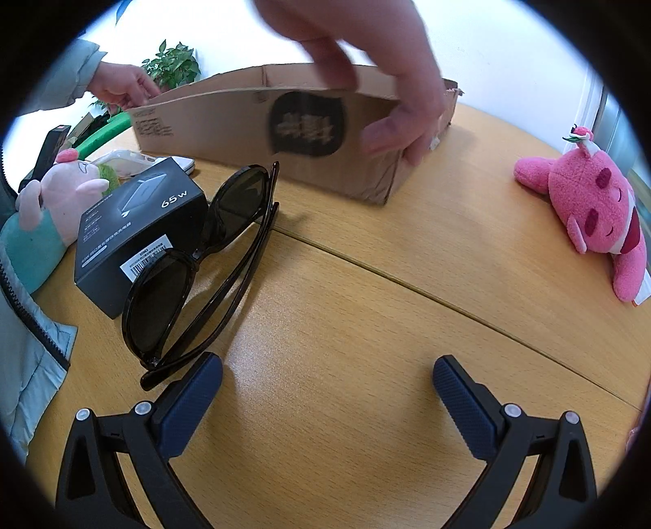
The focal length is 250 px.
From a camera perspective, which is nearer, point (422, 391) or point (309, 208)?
point (422, 391)

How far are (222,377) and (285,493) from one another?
5.6 centimetres

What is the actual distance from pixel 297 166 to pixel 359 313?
124 mm

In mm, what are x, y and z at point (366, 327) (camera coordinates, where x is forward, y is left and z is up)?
(113, -19, -22)

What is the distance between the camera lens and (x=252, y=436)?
0.082m

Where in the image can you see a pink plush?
(594, 212)

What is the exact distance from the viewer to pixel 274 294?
0.123 metres

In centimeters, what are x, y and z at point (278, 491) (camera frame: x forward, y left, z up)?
(6.9, 1.8, -8.0)

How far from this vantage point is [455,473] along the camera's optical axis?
0.070m

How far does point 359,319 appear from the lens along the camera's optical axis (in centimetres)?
11.6

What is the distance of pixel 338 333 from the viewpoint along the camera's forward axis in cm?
11.1

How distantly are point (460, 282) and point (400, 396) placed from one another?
7.6cm

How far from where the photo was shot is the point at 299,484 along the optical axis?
0.233 ft

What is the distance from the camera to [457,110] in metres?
0.452

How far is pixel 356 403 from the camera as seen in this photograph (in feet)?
0.302

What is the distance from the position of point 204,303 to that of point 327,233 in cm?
8.2

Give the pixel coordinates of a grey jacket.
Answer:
(29,358)

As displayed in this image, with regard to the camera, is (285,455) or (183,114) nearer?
(285,455)

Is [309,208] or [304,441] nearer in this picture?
[304,441]
